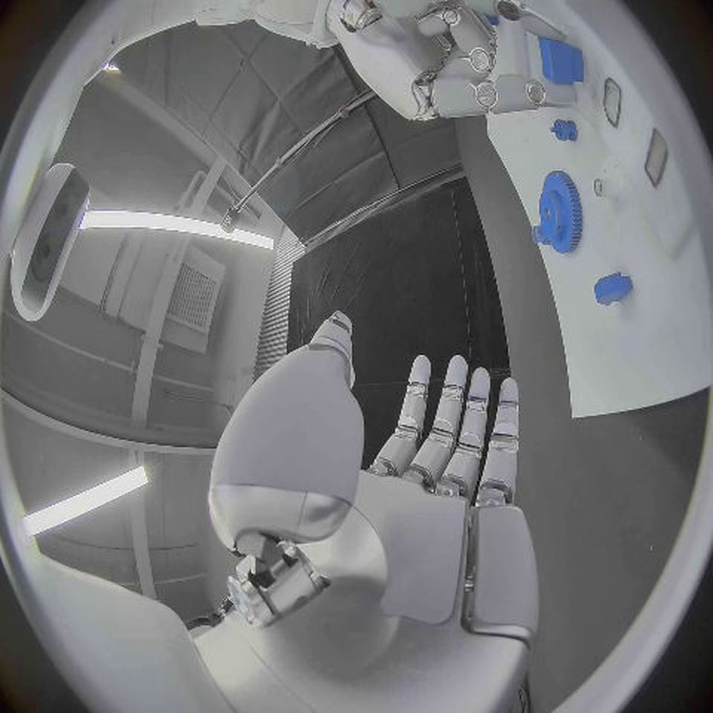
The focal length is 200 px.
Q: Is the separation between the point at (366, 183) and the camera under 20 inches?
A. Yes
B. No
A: B. No
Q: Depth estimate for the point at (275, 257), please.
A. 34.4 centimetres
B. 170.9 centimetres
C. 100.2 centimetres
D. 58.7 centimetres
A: B. 170.9 centimetres
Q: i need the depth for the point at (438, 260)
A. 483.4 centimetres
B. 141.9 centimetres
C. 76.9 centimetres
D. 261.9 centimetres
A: C. 76.9 centimetres
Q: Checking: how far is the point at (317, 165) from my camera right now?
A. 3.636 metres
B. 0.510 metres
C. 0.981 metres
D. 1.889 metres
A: C. 0.981 metres
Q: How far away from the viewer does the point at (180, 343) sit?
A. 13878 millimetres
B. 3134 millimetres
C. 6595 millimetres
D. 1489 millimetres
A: D. 1489 millimetres
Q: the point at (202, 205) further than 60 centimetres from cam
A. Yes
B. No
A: A. Yes
